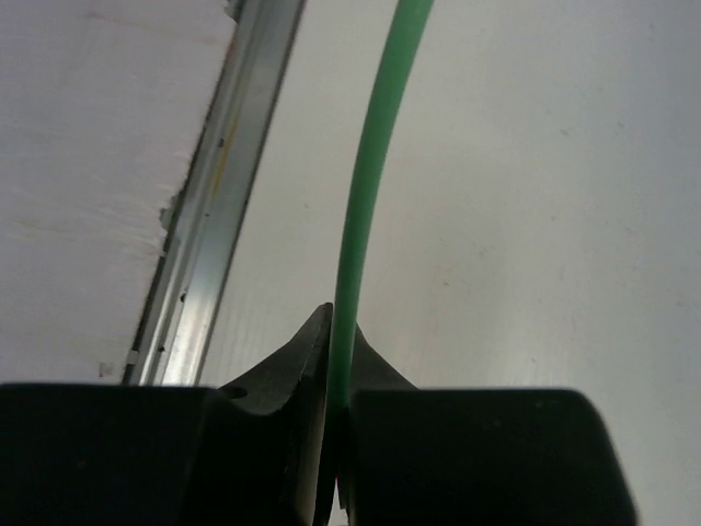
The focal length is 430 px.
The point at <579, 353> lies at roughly 27.1 cm from the camera.
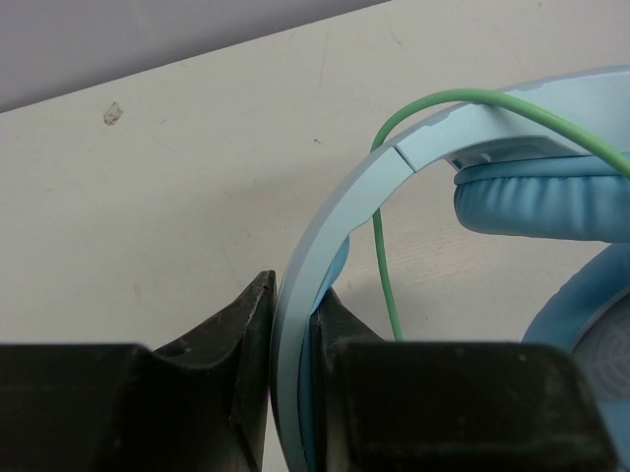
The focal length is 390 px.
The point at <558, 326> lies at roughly 18.6 cm from the camera.
